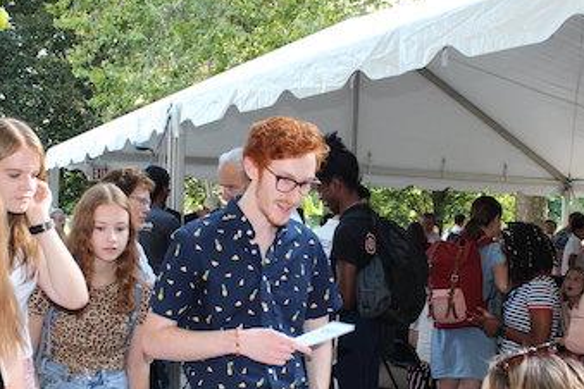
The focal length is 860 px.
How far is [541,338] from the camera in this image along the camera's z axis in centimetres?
459

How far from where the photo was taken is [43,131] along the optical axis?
24.4m

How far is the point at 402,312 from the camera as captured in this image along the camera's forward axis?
4.39 metres

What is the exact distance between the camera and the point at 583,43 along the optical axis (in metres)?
5.57

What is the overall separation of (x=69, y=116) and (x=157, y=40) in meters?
8.26

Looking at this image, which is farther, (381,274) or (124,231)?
(381,274)

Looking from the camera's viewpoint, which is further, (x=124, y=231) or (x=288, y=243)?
(x=124, y=231)

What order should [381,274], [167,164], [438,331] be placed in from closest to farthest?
[381,274]
[438,331]
[167,164]

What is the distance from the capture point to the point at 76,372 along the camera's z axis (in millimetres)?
3078

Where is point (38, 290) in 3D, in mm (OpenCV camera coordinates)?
(-905, 342, 3046)

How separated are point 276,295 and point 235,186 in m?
1.74

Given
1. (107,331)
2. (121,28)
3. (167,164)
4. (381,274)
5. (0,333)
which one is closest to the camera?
(0,333)

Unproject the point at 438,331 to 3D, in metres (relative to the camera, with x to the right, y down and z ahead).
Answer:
(0.88, 0.82, 5.13)

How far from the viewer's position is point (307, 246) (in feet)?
8.76

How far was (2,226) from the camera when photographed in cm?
203

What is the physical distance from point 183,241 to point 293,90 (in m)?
2.25

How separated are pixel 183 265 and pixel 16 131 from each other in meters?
0.66

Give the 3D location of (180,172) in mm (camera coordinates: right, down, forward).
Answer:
(-864, -164, 6635)

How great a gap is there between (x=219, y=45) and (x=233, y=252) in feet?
46.5

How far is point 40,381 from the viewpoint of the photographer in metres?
3.09

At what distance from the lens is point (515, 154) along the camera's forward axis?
9448 mm

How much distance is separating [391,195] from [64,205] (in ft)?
34.1

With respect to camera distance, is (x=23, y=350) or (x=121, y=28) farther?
(x=121, y=28)
